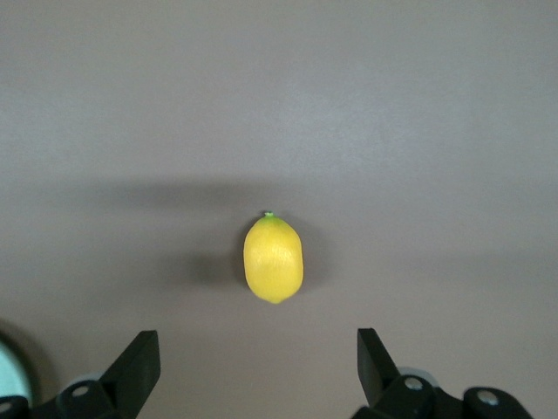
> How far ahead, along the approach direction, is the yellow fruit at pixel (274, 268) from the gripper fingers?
Around 0.151 metres
